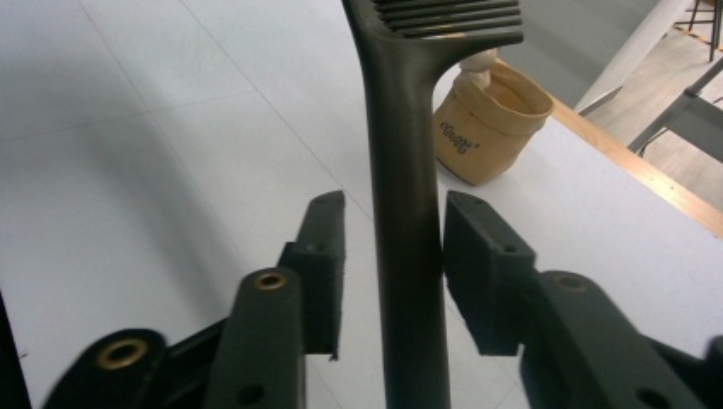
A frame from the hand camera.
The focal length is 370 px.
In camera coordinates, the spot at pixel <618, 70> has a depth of 1663 millimetres.
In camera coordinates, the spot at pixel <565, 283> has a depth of 70 millimetres.
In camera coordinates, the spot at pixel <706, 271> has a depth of 321 millimetres.
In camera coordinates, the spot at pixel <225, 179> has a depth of 262 millimetres.
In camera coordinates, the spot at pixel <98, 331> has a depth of 182 millimetres.
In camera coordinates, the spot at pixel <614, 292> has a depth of 281 millimetres.
